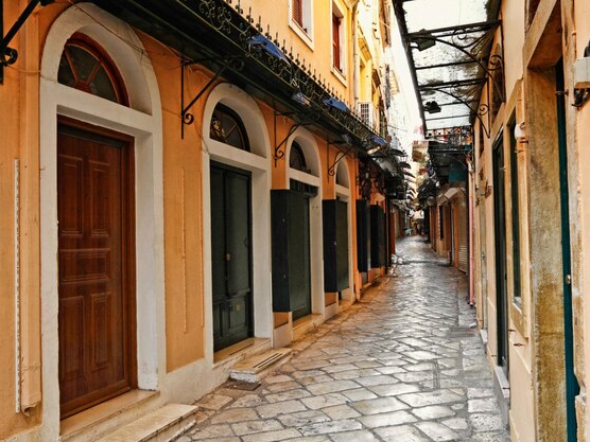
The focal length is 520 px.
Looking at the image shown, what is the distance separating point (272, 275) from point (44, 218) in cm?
449

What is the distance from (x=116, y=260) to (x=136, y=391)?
1.27 m

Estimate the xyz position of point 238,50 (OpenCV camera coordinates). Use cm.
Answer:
(-61, -182, 554)

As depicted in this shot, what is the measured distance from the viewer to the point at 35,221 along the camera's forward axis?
12.2ft

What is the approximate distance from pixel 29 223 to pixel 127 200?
1.49 metres

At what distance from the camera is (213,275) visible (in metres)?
6.82

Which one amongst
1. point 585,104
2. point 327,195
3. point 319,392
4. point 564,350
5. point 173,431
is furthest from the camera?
point 327,195

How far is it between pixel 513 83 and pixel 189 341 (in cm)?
406

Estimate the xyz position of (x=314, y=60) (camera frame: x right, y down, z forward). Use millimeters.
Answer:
(395, -3227, 10459)

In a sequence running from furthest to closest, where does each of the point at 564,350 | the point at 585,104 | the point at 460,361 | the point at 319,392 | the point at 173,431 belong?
the point at 460,361 > the point at 319,392 > the point at 173,431 > the point at 564,350 > the point at 585,104

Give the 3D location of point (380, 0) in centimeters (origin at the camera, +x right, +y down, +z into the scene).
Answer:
(341, -880, 2071)

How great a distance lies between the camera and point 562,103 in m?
3.19

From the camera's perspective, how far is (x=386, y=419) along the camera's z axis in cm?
503

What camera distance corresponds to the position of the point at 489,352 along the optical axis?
6712 mm

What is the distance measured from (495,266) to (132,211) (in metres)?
4.18

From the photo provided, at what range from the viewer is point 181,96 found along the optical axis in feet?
18.8

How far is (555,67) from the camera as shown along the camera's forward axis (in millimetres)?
3163

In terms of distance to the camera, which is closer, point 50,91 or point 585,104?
point 585,104

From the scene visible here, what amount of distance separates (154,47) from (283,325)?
469cm

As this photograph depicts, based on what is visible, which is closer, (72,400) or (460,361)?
(72,400)

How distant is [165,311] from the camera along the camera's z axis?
5.23 meters

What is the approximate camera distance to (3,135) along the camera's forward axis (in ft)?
11.5

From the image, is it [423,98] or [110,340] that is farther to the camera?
[423,98]
